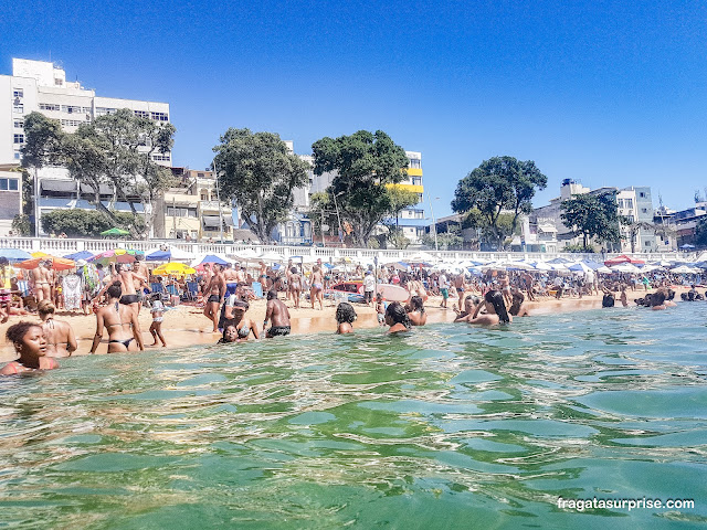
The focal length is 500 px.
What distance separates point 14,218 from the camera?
1527 inches

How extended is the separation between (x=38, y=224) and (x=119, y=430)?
41354 mm

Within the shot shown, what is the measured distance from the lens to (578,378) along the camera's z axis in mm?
5227

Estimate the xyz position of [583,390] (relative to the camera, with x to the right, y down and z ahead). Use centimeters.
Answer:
(215, 117, 461)

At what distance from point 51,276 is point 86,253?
198 inches

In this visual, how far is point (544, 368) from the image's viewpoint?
5840 millimetres

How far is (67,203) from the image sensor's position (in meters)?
42.0

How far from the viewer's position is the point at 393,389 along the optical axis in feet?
15.8

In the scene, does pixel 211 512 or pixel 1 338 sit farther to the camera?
pixel 1 338

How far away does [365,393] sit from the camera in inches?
184

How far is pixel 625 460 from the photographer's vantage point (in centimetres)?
275

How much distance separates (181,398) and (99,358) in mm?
3995

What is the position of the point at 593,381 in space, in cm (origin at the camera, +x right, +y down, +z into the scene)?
(243, 118, 501)

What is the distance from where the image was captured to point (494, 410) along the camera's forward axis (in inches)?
154

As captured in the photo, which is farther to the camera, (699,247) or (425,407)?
(699,247)

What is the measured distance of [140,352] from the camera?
27.8 feet

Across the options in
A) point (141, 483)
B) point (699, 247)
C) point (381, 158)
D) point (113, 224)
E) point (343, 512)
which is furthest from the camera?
point (699, 247)

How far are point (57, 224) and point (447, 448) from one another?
42.9 meters

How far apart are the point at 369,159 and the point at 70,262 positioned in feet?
88.5

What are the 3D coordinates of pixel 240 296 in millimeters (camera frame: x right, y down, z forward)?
(-2671, 743, 11680)

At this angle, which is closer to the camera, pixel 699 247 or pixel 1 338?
pixel 1 338

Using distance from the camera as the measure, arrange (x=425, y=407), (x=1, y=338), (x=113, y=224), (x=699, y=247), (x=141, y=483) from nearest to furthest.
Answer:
(x=141, y=483) → (x=425, y=407) → (x=1, y=338) → (x=113, y=224) → (x=699, y=247)

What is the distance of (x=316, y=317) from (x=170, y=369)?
31.2ft
